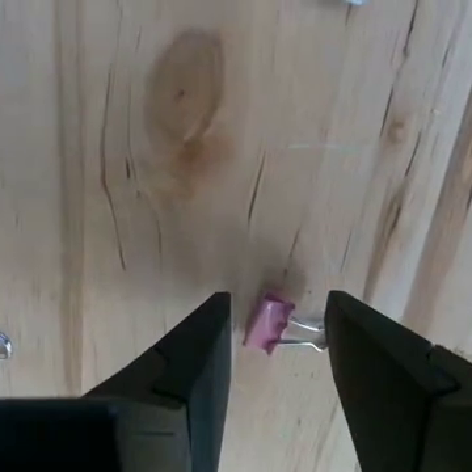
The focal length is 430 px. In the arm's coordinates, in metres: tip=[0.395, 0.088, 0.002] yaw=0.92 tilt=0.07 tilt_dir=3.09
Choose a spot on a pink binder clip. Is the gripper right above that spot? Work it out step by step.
Pink binder clip: pixel (272, 315)
Spot straight below the gripper: (285, 300)
Gap right in the picture ≈ -0.003 m
Gap up in the picture ≈ -0.005 m
Picture right, in the arm's axes = (cos(yaw), sin(yaw)) = (cos(0.92), sin(0.92)) = (0.606, 0.796)
Picture up, in the arm's axes = (-sin(yaw), cos(yaw)) = (-0.796, 0.606)
Move = gap right × picture right + gap up × picture up = -0.003 × (0.606, 0.796) + (-0.005) × (-0.796, 0.606) = (0.002, -0.005) m
Goal = tip + move = (0.395, 0.088) + (0.002, -0.005) = (0.397, 0.083) m
Length of the move = √(0.002² + (-0.005)²) = 0.005 m
Lined up (within 0.02 m)? 0.005 < 0.02, so yes
